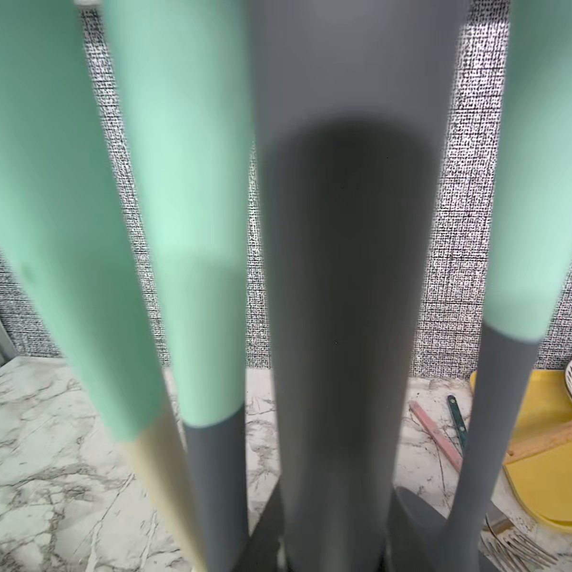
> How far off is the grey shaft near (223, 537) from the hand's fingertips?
about 3.8 centimeters
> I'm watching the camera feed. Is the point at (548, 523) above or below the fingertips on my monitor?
below
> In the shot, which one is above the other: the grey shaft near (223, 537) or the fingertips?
the fingertips
